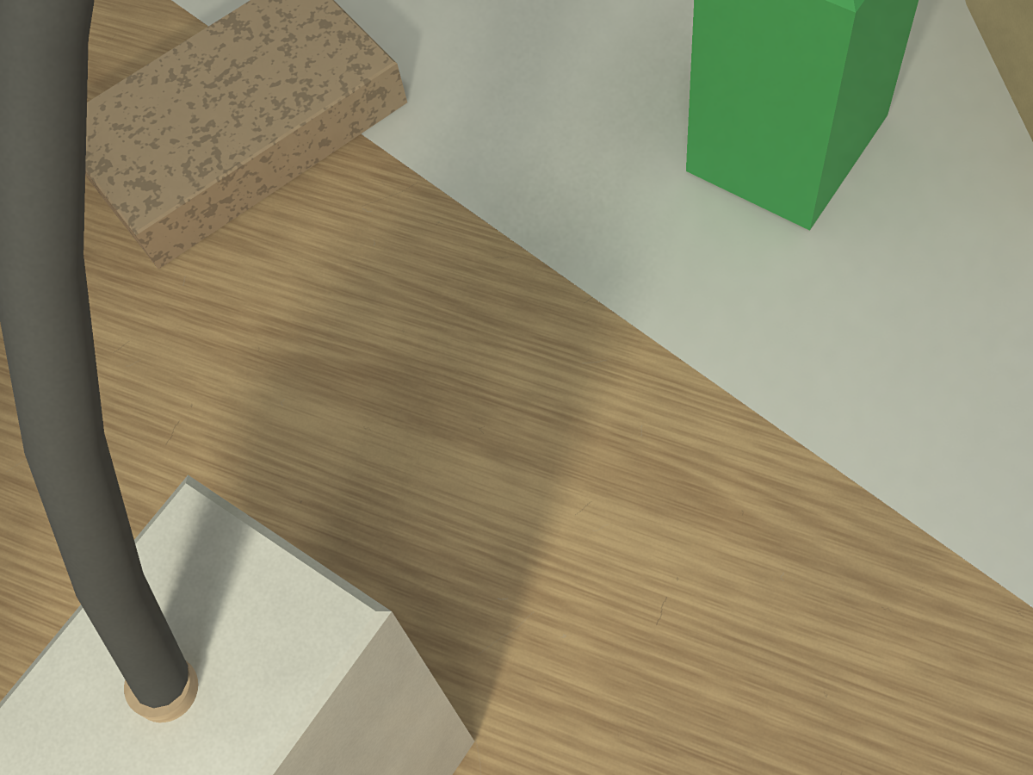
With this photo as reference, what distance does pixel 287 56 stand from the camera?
0.469 m

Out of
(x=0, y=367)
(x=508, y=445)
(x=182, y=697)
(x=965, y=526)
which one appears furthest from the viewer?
(x=0, y=367)

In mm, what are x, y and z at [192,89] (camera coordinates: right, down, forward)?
(-121, -111, 466)

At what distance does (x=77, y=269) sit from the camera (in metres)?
0.157

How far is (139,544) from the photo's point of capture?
25.9 centimetres

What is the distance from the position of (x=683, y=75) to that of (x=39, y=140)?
1.208 ft

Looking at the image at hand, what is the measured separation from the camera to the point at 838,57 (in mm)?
361

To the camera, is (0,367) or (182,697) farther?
(0,367)

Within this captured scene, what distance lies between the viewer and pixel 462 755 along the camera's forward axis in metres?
0.366

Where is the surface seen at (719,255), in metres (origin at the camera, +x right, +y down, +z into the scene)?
(0.072, -0.047, 0.440)

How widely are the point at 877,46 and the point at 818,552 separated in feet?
0.521

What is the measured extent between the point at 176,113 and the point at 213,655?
0.273 m

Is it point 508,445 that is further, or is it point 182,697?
point 508,445

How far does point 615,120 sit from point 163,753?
30.7 cm

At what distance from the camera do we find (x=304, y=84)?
46.2 centimetres

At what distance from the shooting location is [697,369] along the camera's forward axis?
42.1cm

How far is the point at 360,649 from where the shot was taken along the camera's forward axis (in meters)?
0.246

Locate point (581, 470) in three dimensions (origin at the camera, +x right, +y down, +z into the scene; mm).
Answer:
(21, 27, 409)

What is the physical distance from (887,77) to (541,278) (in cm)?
13.7

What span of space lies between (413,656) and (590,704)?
11.3 centimetres

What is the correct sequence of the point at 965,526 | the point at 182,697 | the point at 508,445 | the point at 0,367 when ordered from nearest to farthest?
the point at 182,697 → the point at 965,526 → the point at 508,445 → the point at 0,367

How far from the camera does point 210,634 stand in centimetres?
24.9
